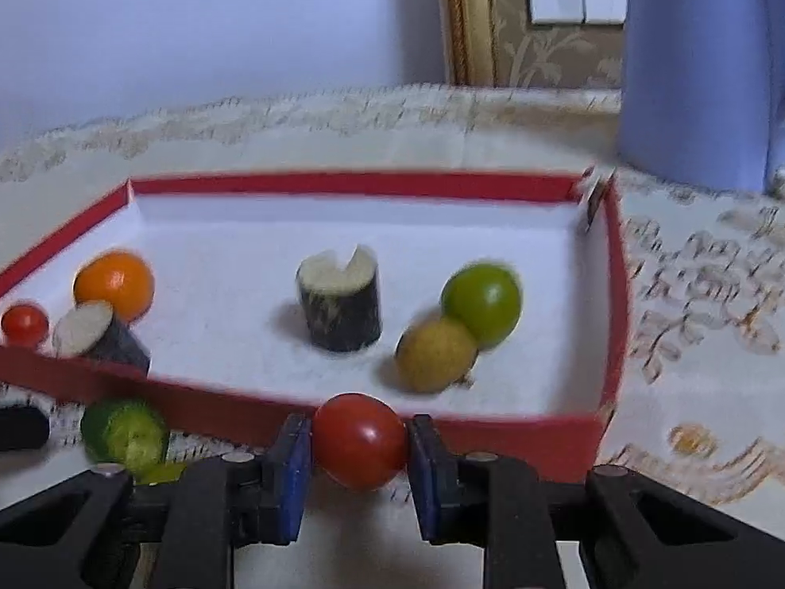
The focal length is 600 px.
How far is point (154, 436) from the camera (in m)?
0.20
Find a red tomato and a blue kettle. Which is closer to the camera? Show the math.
Red tomato: pixel (360, 439), depth ~ 12.8 cm
Blue kettle: pixel (715, 36), depth ~ 31.3 cm
Compare the depths: 12.8 < 31.3
Closer: red tomato
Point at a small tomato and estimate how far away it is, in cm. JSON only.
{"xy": [25, 322], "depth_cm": 27.7}
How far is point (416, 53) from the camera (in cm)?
95.3
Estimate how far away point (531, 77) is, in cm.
87.4
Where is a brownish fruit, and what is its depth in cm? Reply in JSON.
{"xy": [435, 354], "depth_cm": 21.4}
